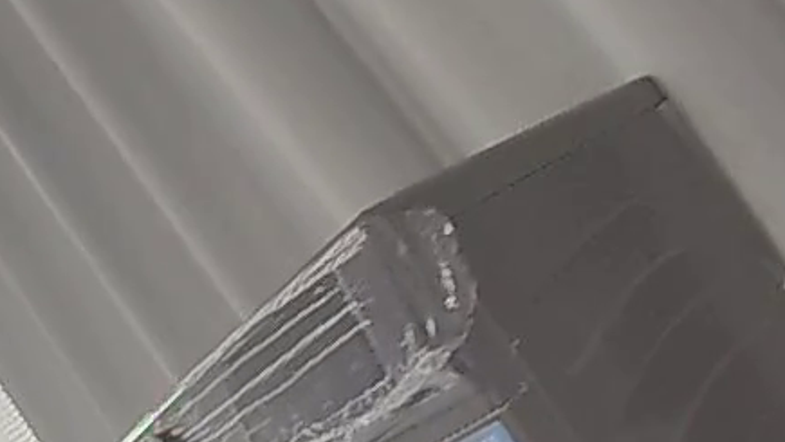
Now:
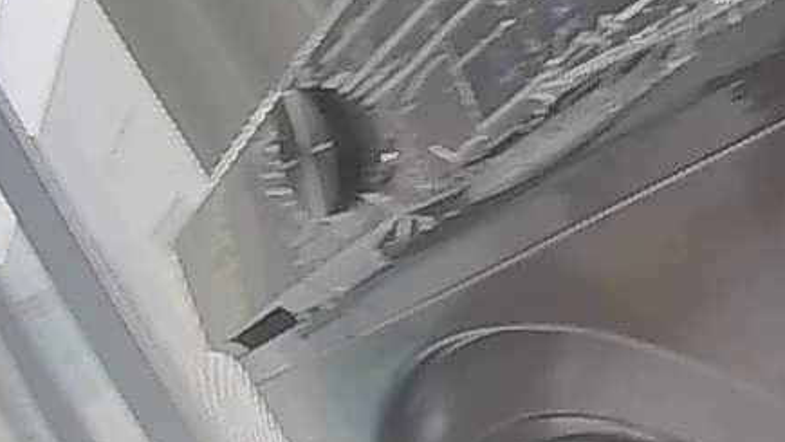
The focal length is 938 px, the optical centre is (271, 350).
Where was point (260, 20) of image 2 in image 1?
[77, 314]
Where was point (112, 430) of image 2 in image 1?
out of view
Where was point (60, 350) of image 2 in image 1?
out of view
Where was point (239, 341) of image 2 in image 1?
out of view
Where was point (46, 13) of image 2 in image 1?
out of view
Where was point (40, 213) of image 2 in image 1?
out of view
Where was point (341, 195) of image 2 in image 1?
out of view
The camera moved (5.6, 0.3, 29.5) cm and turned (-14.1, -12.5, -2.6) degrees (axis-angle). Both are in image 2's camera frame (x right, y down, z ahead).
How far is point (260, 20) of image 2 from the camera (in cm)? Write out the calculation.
In image 1: (77, 314)
Lens distortion: too large to triangulate
Estimated depth ≈ 108.5 cm
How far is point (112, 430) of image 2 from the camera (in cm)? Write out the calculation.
In image 1: out of view, so can't triangulate
Estimated depth ≈ 376.7 cm
